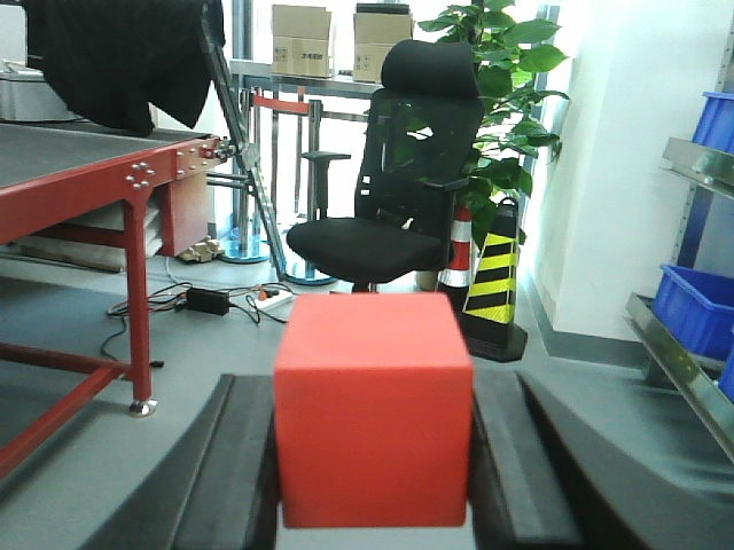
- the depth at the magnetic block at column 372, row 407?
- 0.11 metres
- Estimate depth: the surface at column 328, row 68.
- 2.64 metres
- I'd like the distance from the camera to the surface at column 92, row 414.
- 1.71 metres
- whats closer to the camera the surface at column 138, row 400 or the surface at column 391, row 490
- the surface at column 391, row 490
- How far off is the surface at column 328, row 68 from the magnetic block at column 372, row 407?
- 2.69 metres
